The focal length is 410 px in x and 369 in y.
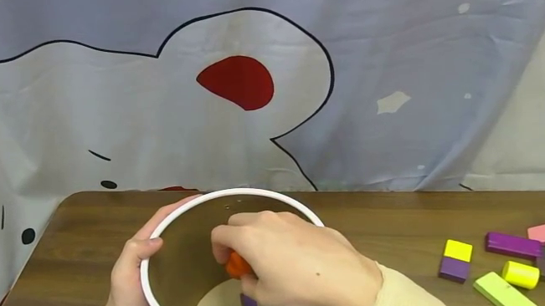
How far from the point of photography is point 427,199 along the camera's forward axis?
0.69m

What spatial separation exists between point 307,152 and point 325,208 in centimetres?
11.6

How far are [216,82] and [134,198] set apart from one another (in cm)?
32.5

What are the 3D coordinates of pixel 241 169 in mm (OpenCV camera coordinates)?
(-52, 31, 676)

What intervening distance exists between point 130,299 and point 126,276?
25 mm

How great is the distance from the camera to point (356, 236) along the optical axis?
62.7cm

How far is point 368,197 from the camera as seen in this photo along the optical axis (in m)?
0.70

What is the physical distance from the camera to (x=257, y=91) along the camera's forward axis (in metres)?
0.55

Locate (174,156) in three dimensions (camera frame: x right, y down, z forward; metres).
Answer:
(-0.161, 0.006, 0.661)

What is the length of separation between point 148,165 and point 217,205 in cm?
28.2

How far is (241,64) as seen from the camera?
525 millimetres

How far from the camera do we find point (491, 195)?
27.45 inches

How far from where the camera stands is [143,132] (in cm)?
62.5

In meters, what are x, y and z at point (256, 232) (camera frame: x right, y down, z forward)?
(-0.013, 0.073, 0.336)

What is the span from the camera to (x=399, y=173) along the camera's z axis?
675 mm

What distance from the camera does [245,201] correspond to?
44.4 centimetres
